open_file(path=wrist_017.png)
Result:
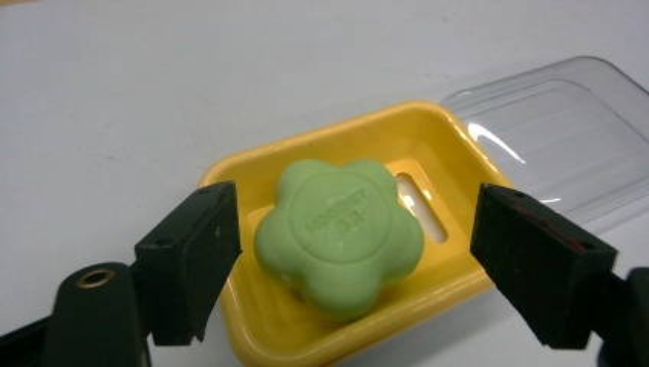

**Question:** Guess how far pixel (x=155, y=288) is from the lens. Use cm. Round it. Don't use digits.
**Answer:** seven centimetres

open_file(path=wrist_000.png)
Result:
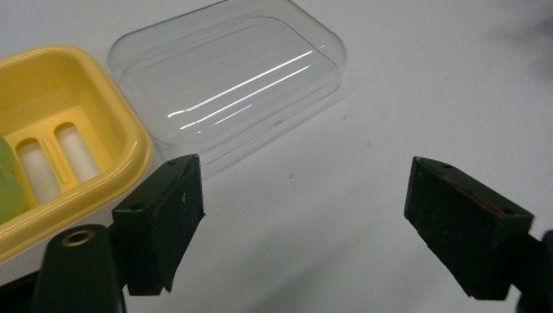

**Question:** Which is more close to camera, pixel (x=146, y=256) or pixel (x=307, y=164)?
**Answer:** pixel (x=146, y=256)

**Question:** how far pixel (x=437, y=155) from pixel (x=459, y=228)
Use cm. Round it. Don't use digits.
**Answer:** twenty-two centimetres

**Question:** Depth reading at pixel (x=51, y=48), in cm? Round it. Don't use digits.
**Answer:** twenty-three centimetres

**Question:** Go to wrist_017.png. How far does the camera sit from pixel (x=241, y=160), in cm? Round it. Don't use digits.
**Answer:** twenty-three centimetres

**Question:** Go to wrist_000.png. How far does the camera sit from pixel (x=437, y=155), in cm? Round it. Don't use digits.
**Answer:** twenty-seven centimetres

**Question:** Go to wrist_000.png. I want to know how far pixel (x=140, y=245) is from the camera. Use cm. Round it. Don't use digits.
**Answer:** seven centimetres

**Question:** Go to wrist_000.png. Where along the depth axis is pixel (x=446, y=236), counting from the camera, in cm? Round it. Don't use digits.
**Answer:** eight centimetres

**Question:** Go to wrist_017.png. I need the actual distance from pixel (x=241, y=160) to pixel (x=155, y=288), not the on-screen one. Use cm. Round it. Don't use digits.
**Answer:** seventeen centimetres

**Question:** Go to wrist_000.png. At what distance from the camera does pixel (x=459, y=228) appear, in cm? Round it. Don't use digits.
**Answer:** eight centimetres

